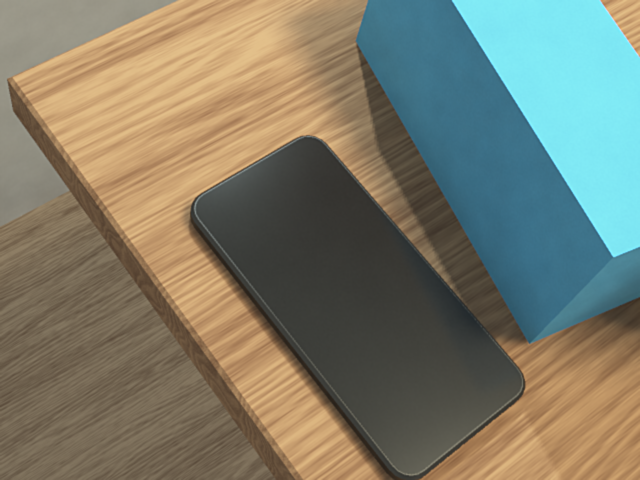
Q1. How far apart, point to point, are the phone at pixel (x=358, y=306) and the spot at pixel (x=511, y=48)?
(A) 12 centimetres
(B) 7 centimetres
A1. (A)

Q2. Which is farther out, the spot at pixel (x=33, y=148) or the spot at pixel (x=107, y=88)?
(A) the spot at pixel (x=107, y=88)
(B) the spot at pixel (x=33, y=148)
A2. (B)

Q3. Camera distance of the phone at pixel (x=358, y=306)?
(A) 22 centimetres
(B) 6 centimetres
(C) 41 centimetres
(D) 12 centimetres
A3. (C)

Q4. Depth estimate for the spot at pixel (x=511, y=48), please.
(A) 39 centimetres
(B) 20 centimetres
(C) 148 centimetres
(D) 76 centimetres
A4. (A)

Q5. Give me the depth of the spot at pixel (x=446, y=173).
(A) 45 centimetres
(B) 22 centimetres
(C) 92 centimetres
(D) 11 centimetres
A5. (A)

